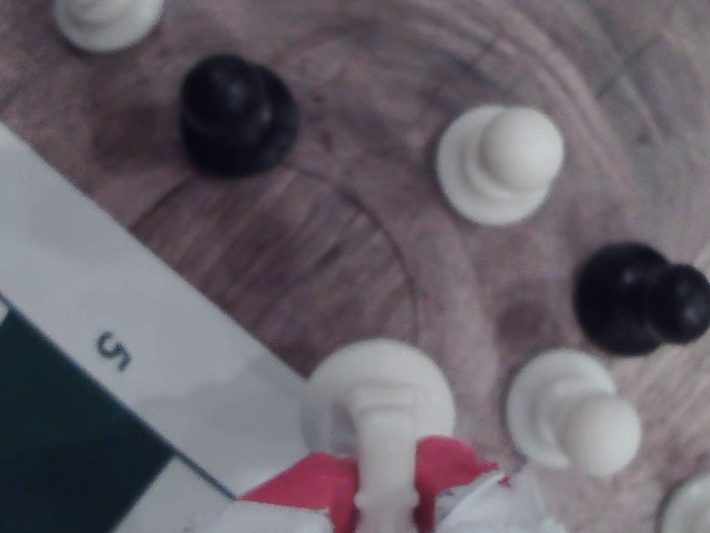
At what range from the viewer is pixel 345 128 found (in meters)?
0.15

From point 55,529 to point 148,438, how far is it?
2.4 cm

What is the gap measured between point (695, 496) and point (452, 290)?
0.182 ft

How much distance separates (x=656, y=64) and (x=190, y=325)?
0.298 feet

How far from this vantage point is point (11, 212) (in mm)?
147

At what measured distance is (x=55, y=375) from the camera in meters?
0.15

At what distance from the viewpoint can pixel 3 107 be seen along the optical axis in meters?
0.15

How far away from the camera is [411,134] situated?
0.489ft

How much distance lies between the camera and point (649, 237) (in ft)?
0.49

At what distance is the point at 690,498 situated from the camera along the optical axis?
0.14 meters

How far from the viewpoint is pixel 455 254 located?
0.487 ft

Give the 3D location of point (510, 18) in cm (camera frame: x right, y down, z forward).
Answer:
(2.6, -4.2, 15.0)

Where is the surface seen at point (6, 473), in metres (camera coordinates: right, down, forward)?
(-0.059, 0.035, 0.145)

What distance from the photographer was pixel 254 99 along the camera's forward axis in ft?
0.41

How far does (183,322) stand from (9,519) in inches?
1.85

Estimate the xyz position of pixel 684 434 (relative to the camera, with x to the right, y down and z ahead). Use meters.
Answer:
(0.057, 0.029, 0.148)

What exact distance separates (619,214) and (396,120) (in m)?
0.04

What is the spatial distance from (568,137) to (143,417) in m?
0.08
